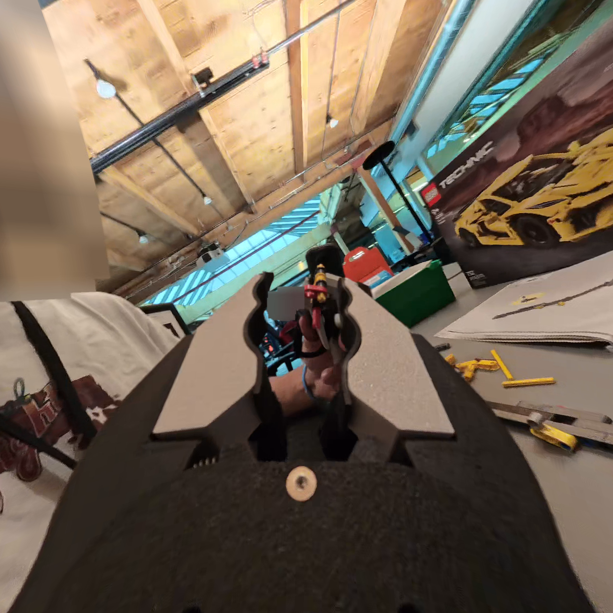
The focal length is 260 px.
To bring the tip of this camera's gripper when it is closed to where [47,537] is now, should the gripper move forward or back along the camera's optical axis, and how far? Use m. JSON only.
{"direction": "back", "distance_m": 0.106}

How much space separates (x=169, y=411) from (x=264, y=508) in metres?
0.036

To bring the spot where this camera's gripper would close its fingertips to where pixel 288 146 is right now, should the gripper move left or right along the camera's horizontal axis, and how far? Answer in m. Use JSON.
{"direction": "left", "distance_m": 0.311}

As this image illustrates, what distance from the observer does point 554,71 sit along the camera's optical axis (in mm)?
329

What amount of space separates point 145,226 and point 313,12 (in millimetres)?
3562

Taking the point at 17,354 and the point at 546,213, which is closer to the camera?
the point at 17,354

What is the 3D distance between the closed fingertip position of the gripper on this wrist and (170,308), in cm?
82.9

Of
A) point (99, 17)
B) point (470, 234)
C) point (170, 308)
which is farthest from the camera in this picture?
point (99, 17)

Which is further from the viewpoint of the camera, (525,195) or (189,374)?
(525,195)

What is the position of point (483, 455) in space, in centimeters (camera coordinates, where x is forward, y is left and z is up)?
(5.8, -4.0, -3.3)

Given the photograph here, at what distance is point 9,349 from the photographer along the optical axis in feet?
0.773

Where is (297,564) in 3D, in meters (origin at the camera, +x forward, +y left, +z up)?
(0.040, 0.001, -0.040)

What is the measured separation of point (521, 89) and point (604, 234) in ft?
16.262

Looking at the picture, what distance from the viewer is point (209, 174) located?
156.83 inches

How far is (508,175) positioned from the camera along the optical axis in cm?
42.3

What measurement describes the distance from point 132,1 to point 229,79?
75.3 centimetres

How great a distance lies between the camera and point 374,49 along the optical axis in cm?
342.4

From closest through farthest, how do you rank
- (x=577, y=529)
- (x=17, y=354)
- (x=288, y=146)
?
(x=577, y=529) < (x=17, y=354) < (x=288, y=146)

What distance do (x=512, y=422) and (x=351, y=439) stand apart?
152 millimetres

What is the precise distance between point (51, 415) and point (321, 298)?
0.872ft

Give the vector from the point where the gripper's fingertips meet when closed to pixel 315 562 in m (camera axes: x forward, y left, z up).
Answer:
(-0.112, -0.002, -0.055)

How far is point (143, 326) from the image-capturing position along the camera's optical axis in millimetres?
387

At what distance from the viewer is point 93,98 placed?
2289mm

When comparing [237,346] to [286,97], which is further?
[286,97]

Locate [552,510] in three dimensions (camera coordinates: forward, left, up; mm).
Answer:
(141, -135, -112)

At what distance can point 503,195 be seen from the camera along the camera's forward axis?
44.2 cm

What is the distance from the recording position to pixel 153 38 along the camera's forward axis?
85.08 inches
